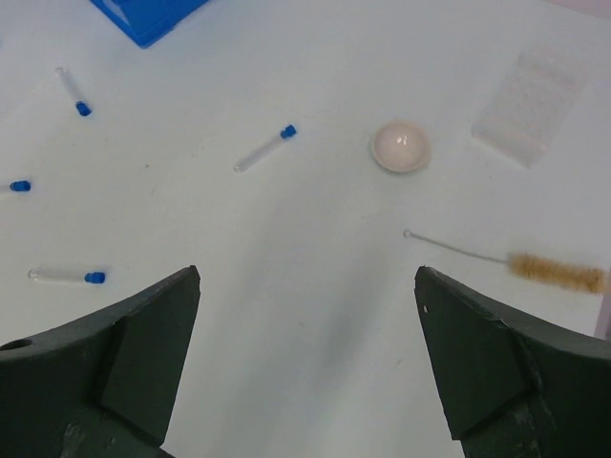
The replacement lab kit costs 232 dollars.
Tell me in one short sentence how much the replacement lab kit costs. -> The replacement lab kit costs 232 dollars.
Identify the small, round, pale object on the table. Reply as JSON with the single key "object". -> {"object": "small shallow dish"}
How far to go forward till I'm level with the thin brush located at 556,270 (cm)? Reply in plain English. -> 12.8 centimetres in the pointing direction.
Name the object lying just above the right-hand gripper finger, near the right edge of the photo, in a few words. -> a bottle or tube brush
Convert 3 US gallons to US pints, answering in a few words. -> 24 US pints
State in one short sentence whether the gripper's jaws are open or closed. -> The gripper's jaws are open.
